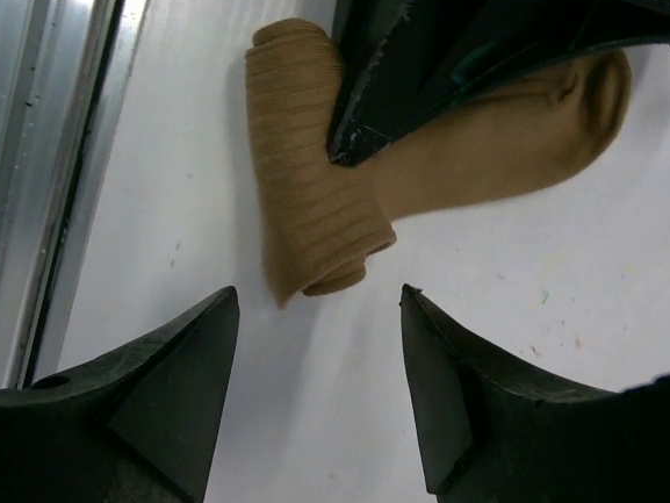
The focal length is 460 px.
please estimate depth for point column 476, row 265 It's roughly 8.8 inches from the lens.
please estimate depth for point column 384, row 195 It's roughly 7.8 inches from the lens.
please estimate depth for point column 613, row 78 It's roughly 7.9 inches from the lens.
